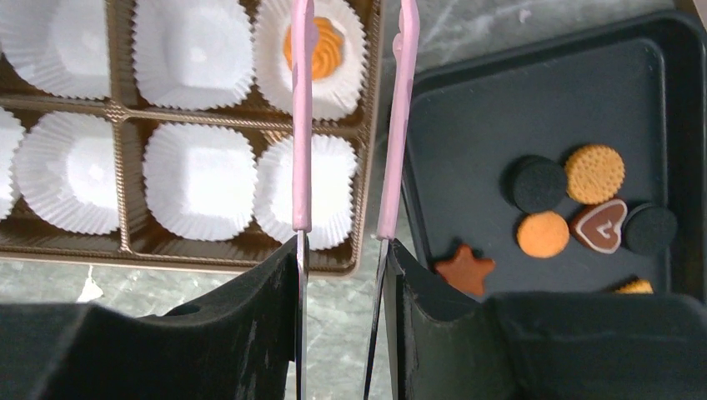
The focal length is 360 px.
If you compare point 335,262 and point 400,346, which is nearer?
point 400,346

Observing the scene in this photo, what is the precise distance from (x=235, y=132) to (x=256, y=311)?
0.653 ft

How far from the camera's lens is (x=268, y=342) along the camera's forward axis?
0.088 meters

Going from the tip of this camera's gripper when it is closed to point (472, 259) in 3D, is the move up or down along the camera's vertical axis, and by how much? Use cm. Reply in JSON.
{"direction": "down", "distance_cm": 3.2}

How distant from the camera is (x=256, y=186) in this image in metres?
0.266

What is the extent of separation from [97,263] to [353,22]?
9.07 inches

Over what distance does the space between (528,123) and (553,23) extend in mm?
75

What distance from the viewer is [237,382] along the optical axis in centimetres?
6.6

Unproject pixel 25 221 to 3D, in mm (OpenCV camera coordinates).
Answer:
(-243, 17, 260)

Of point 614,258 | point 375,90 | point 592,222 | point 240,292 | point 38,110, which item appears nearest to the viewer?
point 240,292

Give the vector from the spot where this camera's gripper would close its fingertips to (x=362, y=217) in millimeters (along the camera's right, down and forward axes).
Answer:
(7, -6, 88)

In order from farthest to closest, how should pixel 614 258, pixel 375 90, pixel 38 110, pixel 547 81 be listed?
pixel 614 258 → pixel 547 81 → pixel 38 110 → pixel 375 90

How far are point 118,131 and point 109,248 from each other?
8.2 centimetres

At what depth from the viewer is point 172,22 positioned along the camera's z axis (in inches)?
9.47

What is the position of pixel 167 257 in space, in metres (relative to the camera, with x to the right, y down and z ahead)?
(-0.132, 0.041, 0.247)

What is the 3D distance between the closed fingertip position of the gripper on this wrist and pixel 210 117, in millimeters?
139

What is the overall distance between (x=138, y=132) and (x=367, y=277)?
7.99 inches

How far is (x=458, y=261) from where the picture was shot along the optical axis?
300 millimetres

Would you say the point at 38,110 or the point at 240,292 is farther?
the point at 38,110

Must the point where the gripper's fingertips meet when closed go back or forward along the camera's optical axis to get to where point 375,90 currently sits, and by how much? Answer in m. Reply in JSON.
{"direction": "forward", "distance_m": 0.069}

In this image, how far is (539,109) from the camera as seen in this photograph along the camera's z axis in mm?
286

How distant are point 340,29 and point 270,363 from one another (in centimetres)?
21.8

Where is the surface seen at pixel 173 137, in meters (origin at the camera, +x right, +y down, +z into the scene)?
(-0.134, -0.044, 0.259)

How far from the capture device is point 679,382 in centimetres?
2.9

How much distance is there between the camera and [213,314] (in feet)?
0.236

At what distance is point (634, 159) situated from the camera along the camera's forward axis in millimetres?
302
